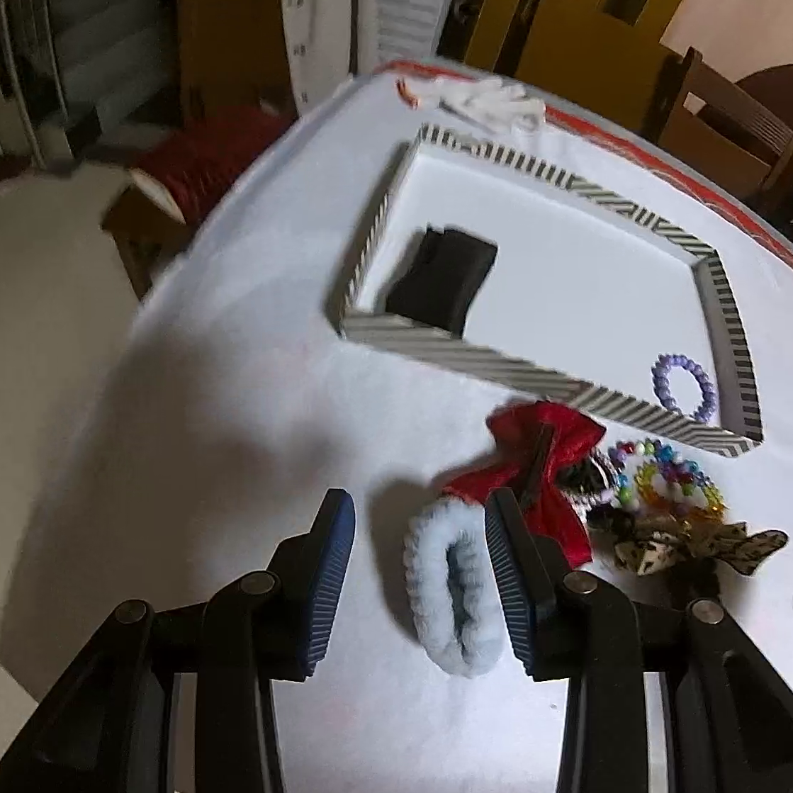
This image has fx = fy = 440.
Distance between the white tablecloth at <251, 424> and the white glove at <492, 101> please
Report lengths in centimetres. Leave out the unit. 47.6
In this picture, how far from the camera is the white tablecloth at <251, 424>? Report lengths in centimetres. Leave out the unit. 23.0
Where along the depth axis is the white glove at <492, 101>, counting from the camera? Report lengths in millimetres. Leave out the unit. 454
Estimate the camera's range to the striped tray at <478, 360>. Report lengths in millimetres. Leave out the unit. 252
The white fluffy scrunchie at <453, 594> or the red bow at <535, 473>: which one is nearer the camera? white fluffy scrunchie
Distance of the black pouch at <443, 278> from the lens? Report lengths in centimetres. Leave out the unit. 26.5
